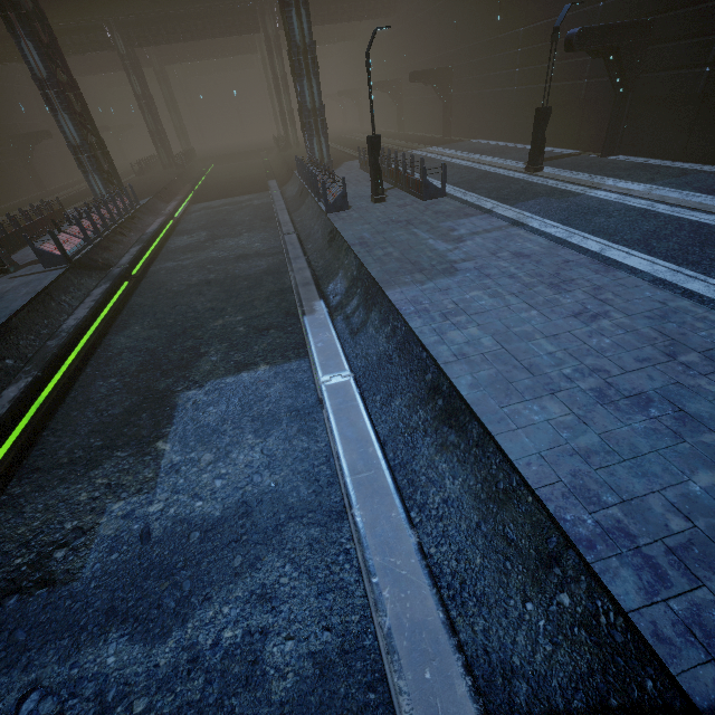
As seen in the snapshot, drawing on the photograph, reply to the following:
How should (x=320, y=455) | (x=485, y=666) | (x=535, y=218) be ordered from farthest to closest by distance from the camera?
1. (x=535, y=218)
2. (x=320, y=455)
3. (x=485, y=666)

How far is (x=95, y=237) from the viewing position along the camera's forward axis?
16203 millimetres

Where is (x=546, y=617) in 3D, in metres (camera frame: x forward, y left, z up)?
(3.58, -1.90, -2.60)

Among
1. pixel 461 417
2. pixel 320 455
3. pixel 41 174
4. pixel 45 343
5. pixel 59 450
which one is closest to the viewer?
pixel 461 417

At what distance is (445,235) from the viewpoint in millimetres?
11180

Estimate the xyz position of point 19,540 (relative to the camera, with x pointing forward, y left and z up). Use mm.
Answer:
(5547, 5244, -2834)

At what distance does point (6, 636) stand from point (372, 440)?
17.1ft

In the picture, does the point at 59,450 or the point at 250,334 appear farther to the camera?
the point at 250,334

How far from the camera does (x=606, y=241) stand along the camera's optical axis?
9273 mm

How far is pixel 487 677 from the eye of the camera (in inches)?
140

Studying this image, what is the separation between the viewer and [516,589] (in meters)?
3.88

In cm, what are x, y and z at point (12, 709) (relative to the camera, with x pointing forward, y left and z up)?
(388, 374, -382)

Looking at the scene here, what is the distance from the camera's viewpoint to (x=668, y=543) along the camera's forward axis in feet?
11.2

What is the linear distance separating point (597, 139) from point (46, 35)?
29539 millimetres

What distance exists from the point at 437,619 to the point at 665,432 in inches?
140

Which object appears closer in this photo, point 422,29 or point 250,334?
point 250,334

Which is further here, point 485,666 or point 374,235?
point 374,235

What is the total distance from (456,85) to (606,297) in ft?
100

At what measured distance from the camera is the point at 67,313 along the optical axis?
1177cm

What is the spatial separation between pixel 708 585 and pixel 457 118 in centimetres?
3571

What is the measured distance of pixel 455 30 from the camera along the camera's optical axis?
2769 cm

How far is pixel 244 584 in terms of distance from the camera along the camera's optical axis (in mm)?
4617

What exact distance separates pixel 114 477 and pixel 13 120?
161ft
